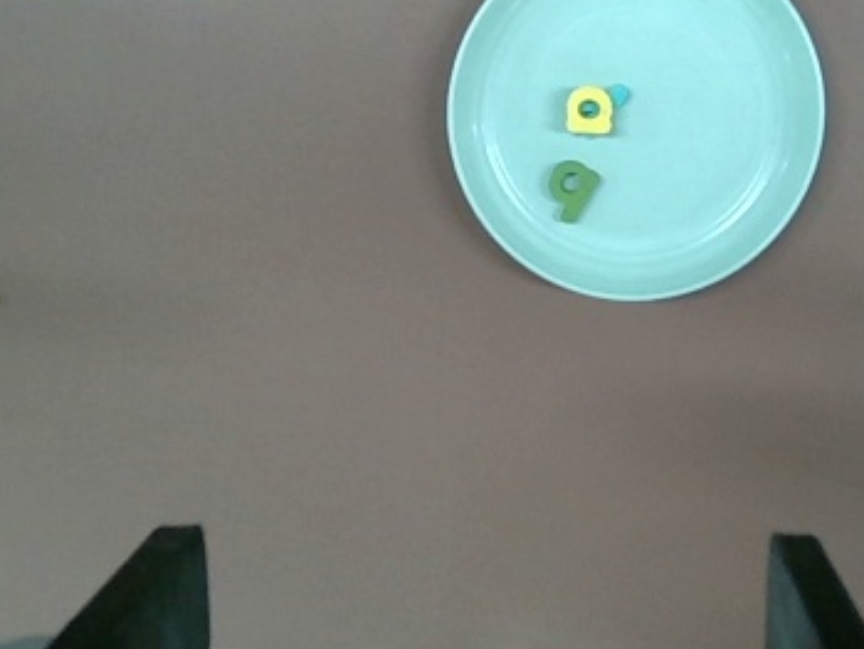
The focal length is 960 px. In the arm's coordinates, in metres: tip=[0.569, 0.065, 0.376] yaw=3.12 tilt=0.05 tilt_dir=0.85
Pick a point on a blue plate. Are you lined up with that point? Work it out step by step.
Blue plate: at (665, 16)
Where the gripper would land: (553, 211)
Gap right in the image ≈ 0.062 m
Gap up in the image ≈ 0.105 m
Image right, in the arm's axes = (cos(yaw), sin(yaw)) = (cos(3.12), sin(3.12)) = (-1.000, 0.022)
Image up, in the arm's axes = (-sin(yaw), cos(yaw)) = (-0.022, -1.000)
Move = gap right * image right + gap up * image up = 0.062 * (-1.000, 0.022) + 0.105 * (-0.022, -1.000) = (-0.064, -0.104) m
New position = tip + move = (0.569, 0.065) + (-0.064, -0.104) = (0.505, -0.039) m
Length of the move = sqrt((-0.064)^2 + (-0.104)^2) = 0.122 m
Lined up (within 0.02 m)? 0.122 >= 0.02, so no
